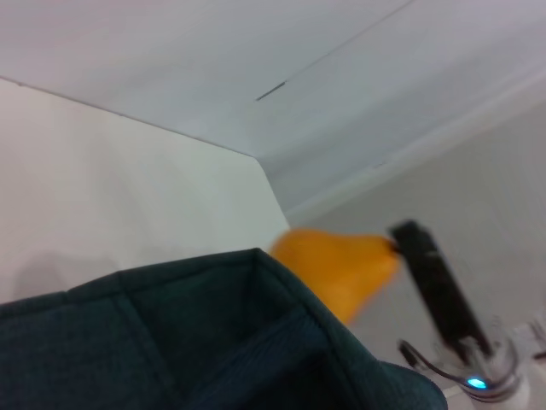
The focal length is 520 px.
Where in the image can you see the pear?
(341, 264)

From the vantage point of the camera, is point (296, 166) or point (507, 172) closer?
point (296, 166)

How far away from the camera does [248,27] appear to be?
0.506 m

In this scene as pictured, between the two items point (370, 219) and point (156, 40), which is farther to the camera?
point (370, 219)

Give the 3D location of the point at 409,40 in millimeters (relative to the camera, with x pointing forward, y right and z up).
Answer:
(686, 185, 219)

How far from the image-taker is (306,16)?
20.82 inches

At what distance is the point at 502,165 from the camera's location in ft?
4.884

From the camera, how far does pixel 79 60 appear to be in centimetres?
45.3

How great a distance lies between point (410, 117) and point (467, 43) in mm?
266

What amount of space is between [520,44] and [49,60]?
75.8 centimetres

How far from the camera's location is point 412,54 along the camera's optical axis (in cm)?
73.2

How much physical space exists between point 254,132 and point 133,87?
28.0 centimetres

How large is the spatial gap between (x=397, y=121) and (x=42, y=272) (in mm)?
799

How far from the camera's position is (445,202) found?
153.8 cm

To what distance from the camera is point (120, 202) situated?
19.76 inches

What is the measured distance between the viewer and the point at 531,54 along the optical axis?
37.40 inches

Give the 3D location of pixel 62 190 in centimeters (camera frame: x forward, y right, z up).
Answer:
(43.8, -17.2, 1.5)

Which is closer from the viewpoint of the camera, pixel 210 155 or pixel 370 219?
pixel 210 155
